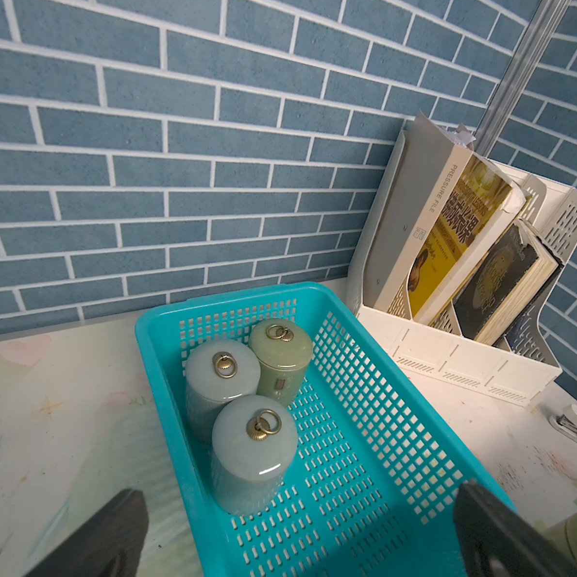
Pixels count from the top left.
Query: Determine the physical width of the grey canister located at (253, 430).
Result: About 0.072 m.
